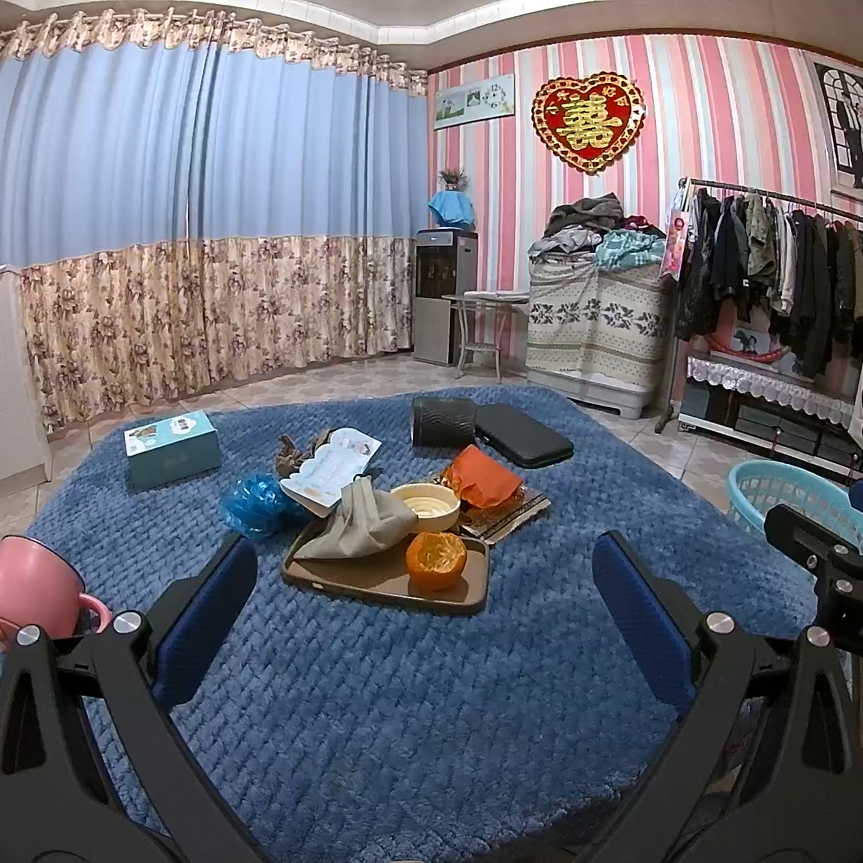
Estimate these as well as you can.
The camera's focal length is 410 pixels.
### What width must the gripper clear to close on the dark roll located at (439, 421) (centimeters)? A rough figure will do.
About 7 centimeters, judging by the image.

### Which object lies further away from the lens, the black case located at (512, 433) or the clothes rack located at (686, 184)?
The more distant is the clothes rack.

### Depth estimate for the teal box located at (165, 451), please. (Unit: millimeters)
Estimated at 378 millimeters.

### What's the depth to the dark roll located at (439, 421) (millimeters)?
Approximately 468 millimeters.

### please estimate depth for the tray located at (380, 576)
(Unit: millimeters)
The depth is 284 millimeters.

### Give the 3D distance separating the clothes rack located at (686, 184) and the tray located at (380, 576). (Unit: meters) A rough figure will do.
roughly 2.37 meters

